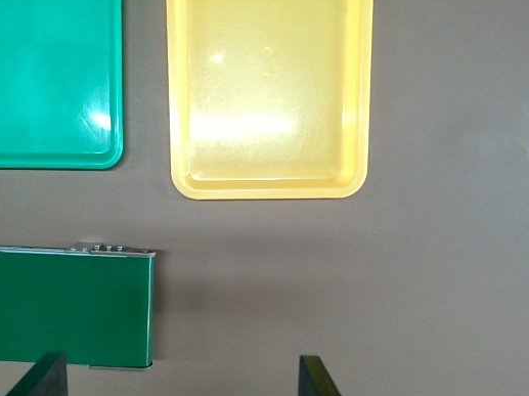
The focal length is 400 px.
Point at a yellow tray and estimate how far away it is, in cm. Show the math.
Pixel: (269, 49)
Edge pixels: (170, 86), (368, 86)
Apparent span = 368 - 170 = 198 px
Real span ~ 26.4 cm
Distance = focal length * real span / apparent span = 400 * 26.4 / 198 = 53.3 cm
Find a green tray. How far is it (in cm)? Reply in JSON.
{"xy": [24, 45], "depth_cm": 53.5}
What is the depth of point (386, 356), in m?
0.593
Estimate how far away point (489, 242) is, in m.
0.571
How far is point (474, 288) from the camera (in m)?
0.580
